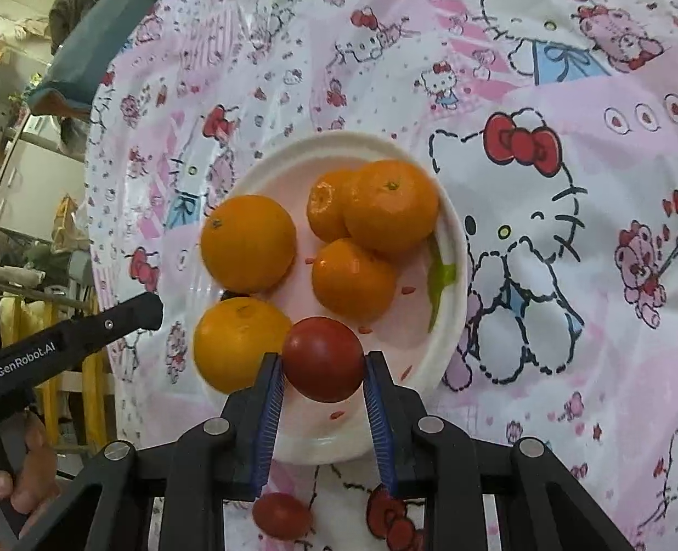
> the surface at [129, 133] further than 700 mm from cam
no
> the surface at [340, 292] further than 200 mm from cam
no
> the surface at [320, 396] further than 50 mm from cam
yes
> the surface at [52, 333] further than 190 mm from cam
no
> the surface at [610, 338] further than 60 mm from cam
yes
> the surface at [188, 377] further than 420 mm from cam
no
